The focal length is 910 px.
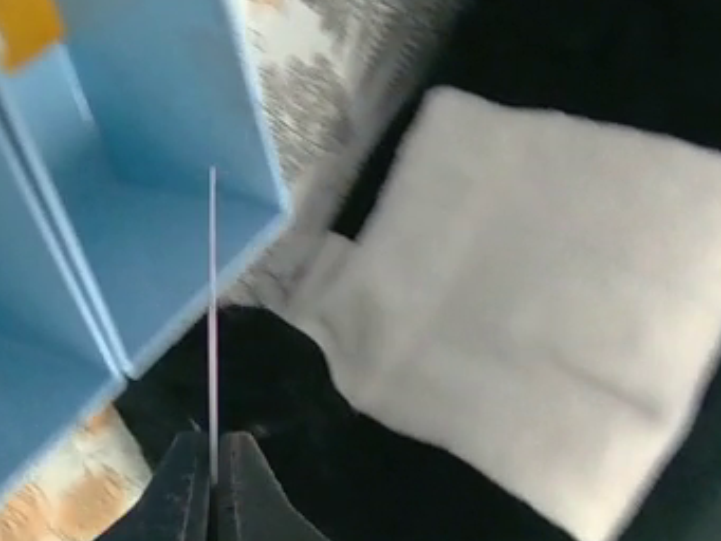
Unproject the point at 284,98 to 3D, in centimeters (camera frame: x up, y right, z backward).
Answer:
(6.8, -3.1, -36.4)

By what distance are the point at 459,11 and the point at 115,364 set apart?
0.878 ft

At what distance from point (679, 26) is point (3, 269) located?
0.280m

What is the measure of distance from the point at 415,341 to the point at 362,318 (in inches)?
0.95

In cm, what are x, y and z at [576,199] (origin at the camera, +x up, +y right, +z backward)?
(2.6, 8.0, -36.1)

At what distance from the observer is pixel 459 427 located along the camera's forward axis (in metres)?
0.328

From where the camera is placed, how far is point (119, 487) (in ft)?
1.074

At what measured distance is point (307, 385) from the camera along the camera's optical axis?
11.99 inches

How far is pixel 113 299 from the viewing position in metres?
0.238

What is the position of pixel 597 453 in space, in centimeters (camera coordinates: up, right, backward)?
(-6.4, 8.0, -32.4)

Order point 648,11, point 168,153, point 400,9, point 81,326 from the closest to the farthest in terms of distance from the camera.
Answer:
point 81,326
point 168,153
point 648,11
point 400,9

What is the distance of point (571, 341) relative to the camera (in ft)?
1.114

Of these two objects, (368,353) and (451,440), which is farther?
(368,353)

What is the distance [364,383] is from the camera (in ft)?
1.147

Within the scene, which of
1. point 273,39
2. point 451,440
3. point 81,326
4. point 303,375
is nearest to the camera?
point 81,326

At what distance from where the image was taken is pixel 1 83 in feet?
0.570

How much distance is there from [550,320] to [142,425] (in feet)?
0.502

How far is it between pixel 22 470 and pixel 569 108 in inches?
10.33

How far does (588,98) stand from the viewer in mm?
375

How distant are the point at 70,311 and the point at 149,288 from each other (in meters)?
0.037

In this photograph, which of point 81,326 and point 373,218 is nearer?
point 81,326

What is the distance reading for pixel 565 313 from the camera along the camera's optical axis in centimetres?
34.4
